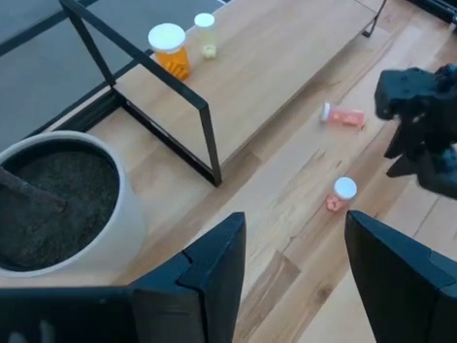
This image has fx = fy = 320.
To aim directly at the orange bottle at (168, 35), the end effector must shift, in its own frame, up.
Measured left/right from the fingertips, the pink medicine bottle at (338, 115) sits 10.1 centimetres to the right.
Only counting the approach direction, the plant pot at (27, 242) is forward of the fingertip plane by 13.9 centimetres.
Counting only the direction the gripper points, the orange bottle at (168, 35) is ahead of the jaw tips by 33.2 centimetres.
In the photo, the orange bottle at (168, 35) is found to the left of the gripper.
